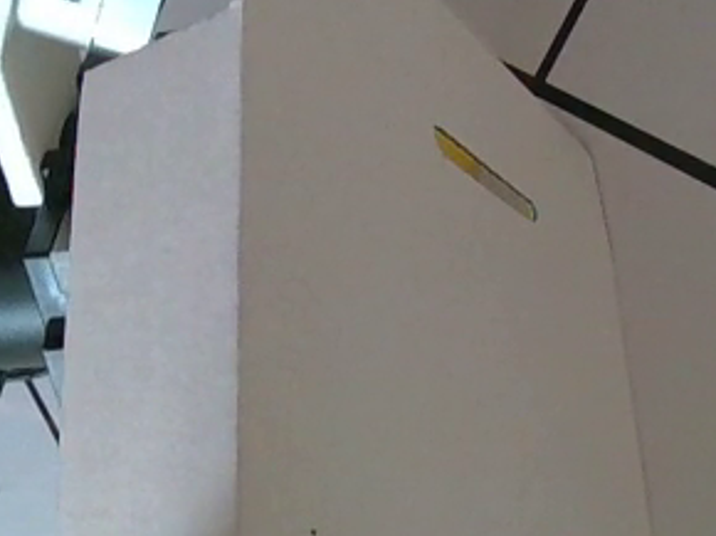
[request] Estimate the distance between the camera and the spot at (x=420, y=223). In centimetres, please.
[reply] 14.6 cm
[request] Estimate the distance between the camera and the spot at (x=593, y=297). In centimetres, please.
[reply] 19.6 cm
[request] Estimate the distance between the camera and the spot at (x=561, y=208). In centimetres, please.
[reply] 19.7 cm
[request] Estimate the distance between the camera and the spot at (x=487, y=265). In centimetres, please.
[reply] 15.9 cm
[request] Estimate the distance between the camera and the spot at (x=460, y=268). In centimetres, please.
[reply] 15.0 cm
